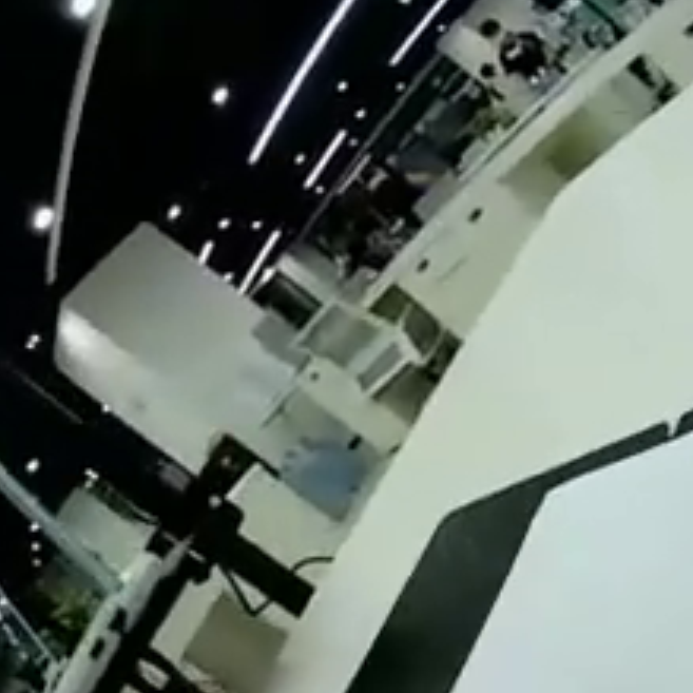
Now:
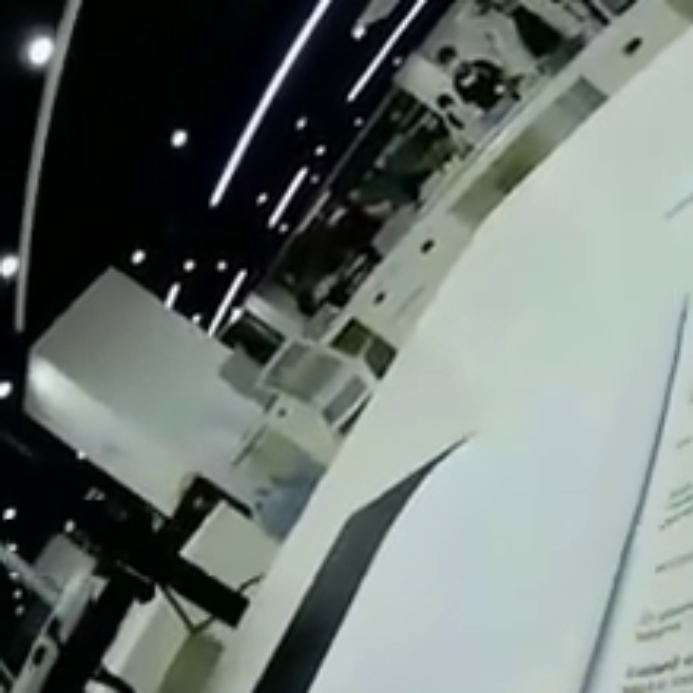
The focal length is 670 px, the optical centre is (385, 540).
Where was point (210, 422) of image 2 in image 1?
[241, 382]
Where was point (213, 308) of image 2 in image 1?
[245, 267]
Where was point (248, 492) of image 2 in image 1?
[277, 453]
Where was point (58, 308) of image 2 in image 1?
[90, 261]
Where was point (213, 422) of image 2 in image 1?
[244, 382]
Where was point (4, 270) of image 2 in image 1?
[38, 222]
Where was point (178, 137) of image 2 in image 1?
[219, 95]
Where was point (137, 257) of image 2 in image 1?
[172, 214]
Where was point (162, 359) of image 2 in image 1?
[197, 318]
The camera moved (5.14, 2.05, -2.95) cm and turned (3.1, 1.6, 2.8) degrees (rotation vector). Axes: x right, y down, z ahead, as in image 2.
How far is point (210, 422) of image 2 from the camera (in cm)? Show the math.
Match in image 1: (241, 382)
Lens distortion: small
With the camera's turn undone = (241, 382) rotated by (-3.1, -1.6, -2.8) degrees = (216, 427)
Disparity in x = 216 - 210 = 6 px, too small to triangulate
Estimated depth ≈ 426.9 cm
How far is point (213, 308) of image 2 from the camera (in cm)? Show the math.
Match in image 1: (245, 267)
Lens distortion: too large to triangulate
Estimated depth ≈ 507.0 cm
